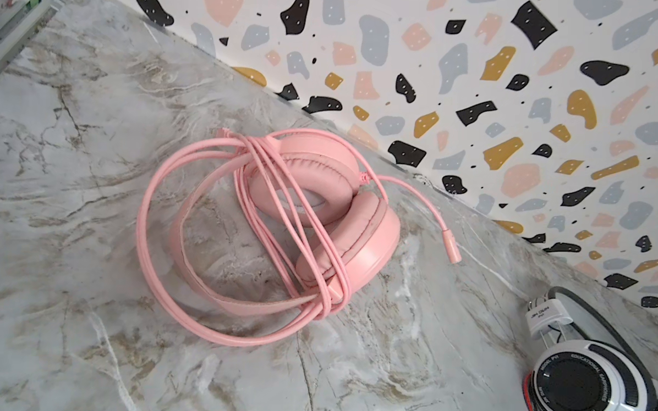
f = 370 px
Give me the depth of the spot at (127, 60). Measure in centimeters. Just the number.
38.8
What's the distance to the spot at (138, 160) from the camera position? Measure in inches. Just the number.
13.0
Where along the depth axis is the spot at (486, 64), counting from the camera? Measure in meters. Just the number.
0.530
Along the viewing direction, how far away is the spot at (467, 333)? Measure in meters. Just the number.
0.481
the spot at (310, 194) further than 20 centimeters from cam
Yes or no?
Yes
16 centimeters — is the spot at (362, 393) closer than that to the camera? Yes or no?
No
